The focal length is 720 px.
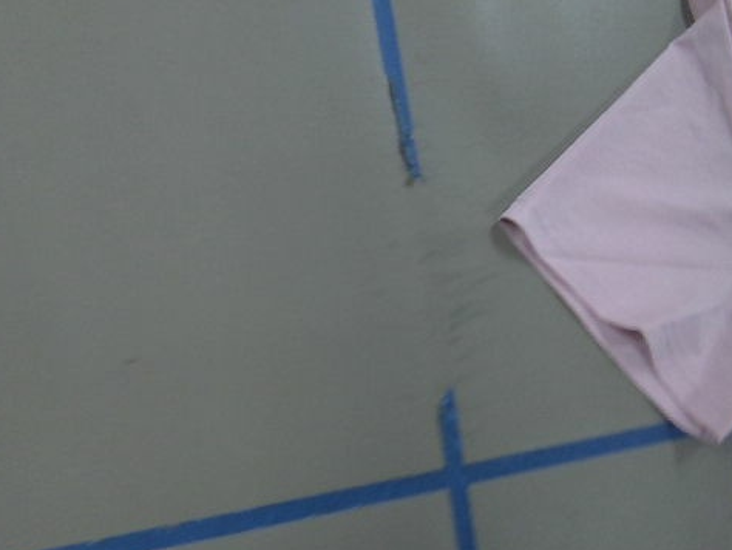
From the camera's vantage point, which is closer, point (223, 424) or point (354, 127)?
point (223, 424)

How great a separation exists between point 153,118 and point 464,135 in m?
0.154

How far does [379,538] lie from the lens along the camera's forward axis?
33.9 centimetres

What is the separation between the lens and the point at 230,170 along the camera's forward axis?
35.2cm

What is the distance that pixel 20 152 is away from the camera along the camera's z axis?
33.6 centimetres

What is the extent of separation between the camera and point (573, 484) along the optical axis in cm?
35.9

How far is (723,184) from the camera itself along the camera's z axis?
0.399m

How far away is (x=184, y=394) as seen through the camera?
0.333 meters

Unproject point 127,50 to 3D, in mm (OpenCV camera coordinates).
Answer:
(-114, -107, 351)

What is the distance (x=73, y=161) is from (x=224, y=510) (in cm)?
17.7

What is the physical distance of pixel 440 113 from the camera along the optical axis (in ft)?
1.232

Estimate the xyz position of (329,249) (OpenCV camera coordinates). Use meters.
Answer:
(-0.018, -0.012, 0.355)

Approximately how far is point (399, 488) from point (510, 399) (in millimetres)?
72

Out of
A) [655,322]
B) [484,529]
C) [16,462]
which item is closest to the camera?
[16,462]

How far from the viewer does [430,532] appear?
0.343 meters

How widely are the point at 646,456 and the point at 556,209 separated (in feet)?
0.451

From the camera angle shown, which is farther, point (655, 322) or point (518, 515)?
point (655, 322)

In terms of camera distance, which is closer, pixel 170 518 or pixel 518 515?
pixel 170 518

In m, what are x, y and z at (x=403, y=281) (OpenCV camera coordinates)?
(0.019, 0.004, 0.359)

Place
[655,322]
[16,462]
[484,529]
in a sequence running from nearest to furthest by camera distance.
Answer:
1. [16,462]
2. [484,529]
3. [655,322]

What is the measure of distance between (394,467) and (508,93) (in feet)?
0.666

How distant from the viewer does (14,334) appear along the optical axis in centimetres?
32.4
